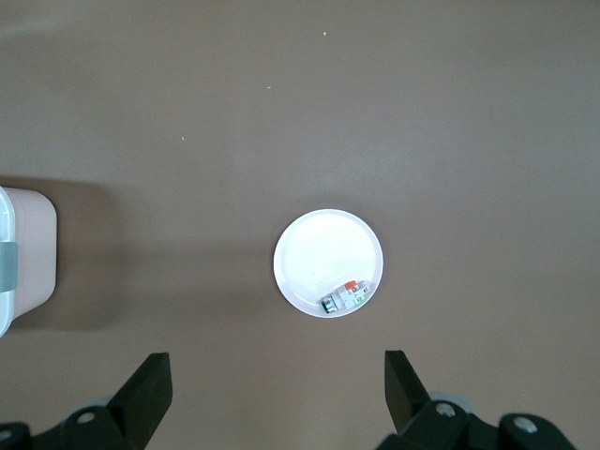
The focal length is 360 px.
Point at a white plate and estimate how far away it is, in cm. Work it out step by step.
Position in the image: (328, 248)
Edge pixels: (274, 263), (382, 263)
Apparent span = 382 - 274 = 108 px
True span ≈ 18.5 cm
Depth = focal length · true span / apparent span = 360 · 18.5 / 108 = 61.7 cm
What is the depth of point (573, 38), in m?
0.61
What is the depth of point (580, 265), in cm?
63.4
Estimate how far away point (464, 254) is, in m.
0.63
